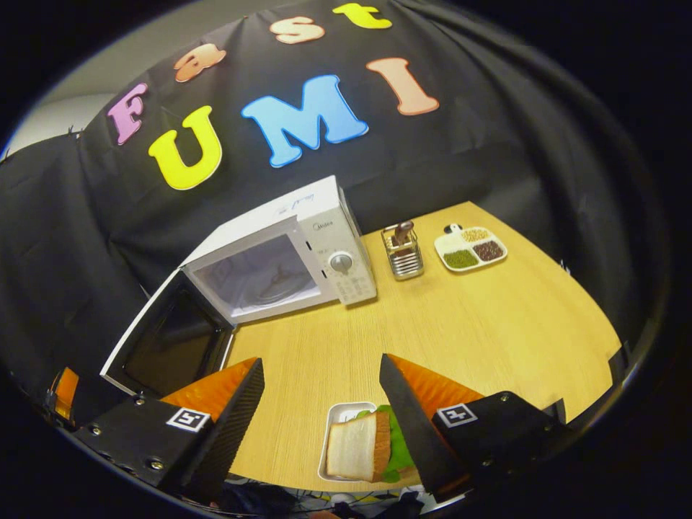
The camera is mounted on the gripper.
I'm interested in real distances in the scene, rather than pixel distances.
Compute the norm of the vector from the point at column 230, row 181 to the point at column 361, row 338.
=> Roughly 69.7 centimeters
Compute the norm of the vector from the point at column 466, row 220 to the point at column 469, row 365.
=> Roughly 52.7 centimeters
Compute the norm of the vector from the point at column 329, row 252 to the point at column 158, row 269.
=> Roughly 90.4 centimeters
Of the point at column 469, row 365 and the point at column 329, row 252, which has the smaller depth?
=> The point at column 469, row 365
